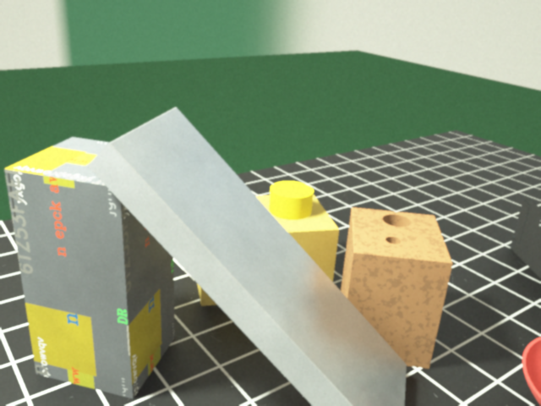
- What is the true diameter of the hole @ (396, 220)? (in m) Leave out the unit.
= 0.018
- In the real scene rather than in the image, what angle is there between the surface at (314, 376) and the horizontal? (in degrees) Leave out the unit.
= 90
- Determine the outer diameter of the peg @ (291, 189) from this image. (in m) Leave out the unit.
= 0.030
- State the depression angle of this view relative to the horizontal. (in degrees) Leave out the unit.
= 24
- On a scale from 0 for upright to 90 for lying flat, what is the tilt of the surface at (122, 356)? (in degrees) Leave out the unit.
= 0
